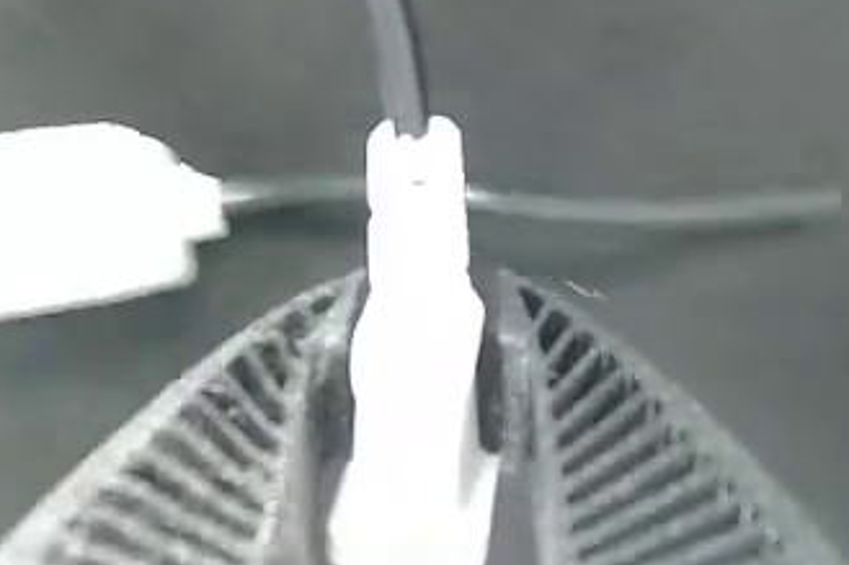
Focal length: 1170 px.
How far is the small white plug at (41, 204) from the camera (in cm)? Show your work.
Actual size ≈ 3.3 cm
Opposite edges: (31, 129), (57, 311)
Size in pixels = sqrt((57 - 31)^2 + (311 - 129)^2) = 184 px
Distance = focal length * actual size / size in pixels = 1170 * 3.3 / 184 = 21.0 cm
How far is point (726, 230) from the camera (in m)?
0.24
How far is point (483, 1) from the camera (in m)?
0.24
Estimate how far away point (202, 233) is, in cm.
22.9
